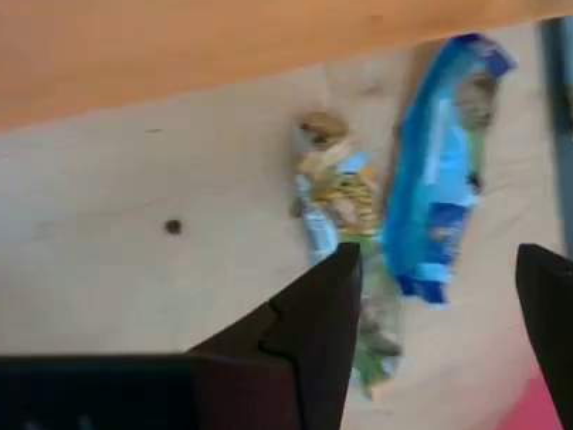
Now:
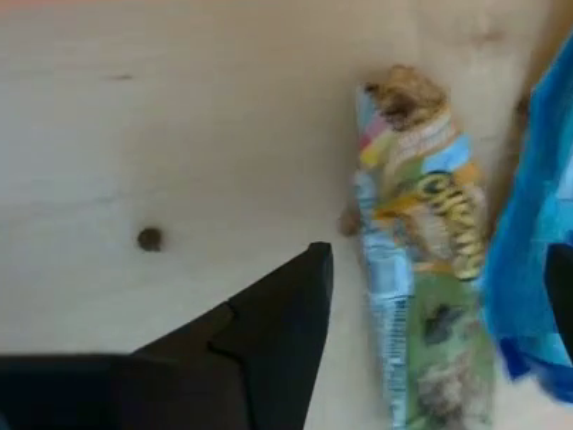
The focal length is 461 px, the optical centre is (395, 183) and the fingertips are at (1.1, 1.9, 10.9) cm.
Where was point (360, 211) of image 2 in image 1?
[301, 199]
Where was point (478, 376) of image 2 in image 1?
[387, 301]
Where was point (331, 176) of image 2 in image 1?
[280, 180]
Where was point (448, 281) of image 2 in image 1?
[357, 237]
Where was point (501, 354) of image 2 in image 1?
[397, 282]
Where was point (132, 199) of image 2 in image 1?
[160, 204]
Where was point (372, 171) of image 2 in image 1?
[306, 174]
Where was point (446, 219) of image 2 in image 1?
[354, 200]
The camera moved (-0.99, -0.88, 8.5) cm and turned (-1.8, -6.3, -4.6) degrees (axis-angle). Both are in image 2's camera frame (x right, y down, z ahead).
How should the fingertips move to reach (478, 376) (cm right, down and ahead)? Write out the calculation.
Match in image 1: (387, 301)
Lens distortion: small
Corrected for the turn = (387, 301) rotated by (1.8, 6.3, 4.6) degrees = (429, 287)
Shift in y = 287 - 376 = -89 px
Pixels from centre = 287 - 183 = 104 px
Depth = (focal length * move down - pixels from centre * move ahead) / shift = (461 * (-0.88) - 104 * 8.5) / (-89) = (-405.68 - 884) / (-89) = -1289.68 / (-89) = 14.5 cm
Right of the camera = (x - centre x) * depth / focal length = (478 - 395) * 14.5 / 461 = 2.6 cm
Down from the camera = (y - centre y) * depth / focal length = (376 - 183) * 14.5 / 461 = 6.1 cm
From the fingertips = (right, down, depth) - fingertips = (2.6, 6.1, 14.5) - (1.1, 1.9, 10.9) = (1.5, 4.2, 3.6) cm
If I closed now, would that point be between the fingertips? no
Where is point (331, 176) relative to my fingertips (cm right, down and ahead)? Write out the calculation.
Match in image 1: (280, 180)
Lens distortion: small
Corrected for the turn = (280, 180) rotated by (1.8, 6.3, 4.6) degrees = (334, 159)
Shift in y = 159 - 176 = -17 px
Pixels from centre = 159 - 183 = -24 px
Depth = (focal length * move down - pixels from centre * move ahead) / shift = (461 * (-0.88) - (-24) * 8.5) / (-17) = (-405.68 - (-204)) / (-17) = -201.68 / (-17) = 11.9 cm
Right of the camera = (x - centre x) * depth / focal length = (331 - 395) * 11.9 / 461 = -1.7 cm
Down from the camera = (y - centre y) * depth / focal length = (176 - 183) * 11.9 / 461 = -0.2 cm
From the fingertips = (right, down, depth) - fingertips = (-1.7, -0.2, 11.9) - (1.1, 1.9, 10.9) = (-2.8, -2.1, 1.0) cm
If I closed now, would that point be between the fingertips? no
